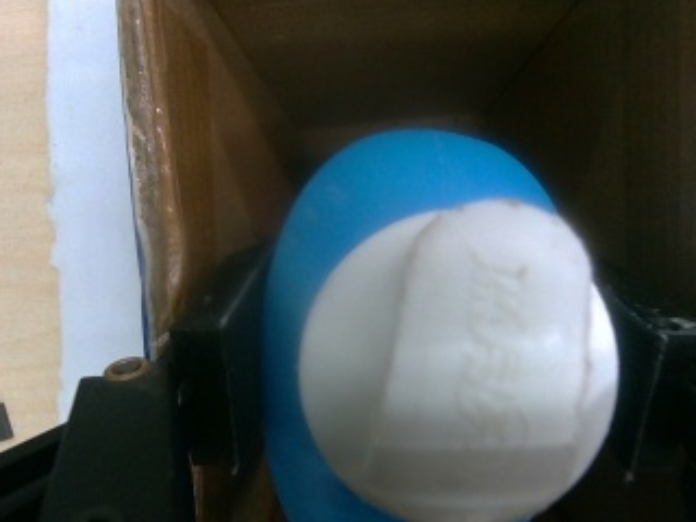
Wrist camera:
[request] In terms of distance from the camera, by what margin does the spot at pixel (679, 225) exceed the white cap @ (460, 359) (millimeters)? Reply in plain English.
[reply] By about 27 mm.
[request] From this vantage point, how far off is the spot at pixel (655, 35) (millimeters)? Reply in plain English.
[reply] Maybe 92 mm.
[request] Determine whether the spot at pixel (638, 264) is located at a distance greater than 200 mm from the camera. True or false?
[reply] false
